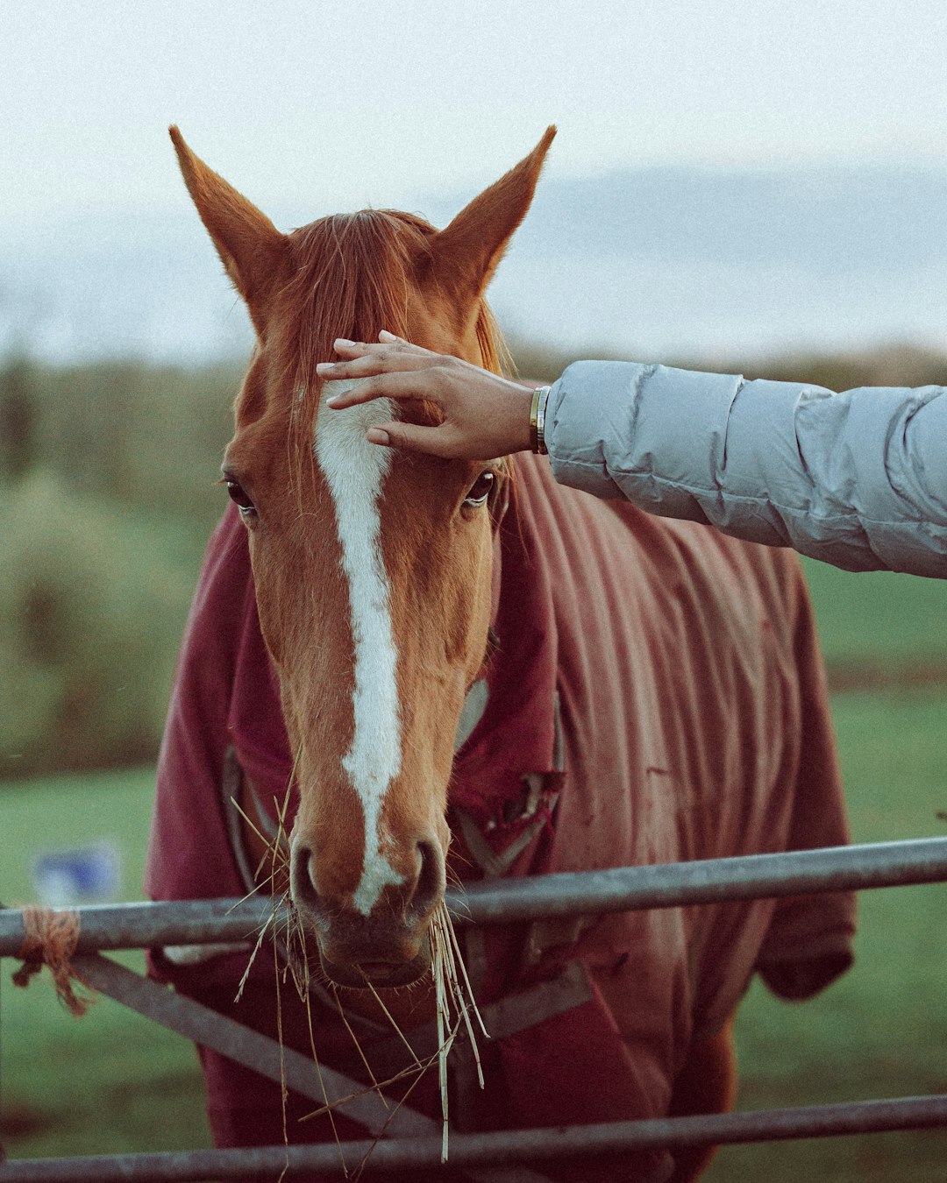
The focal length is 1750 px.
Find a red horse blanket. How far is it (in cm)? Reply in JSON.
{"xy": [615, 759], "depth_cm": 195.0}
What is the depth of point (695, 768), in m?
2.31
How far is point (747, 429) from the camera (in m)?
1.44
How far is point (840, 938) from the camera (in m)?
2.50
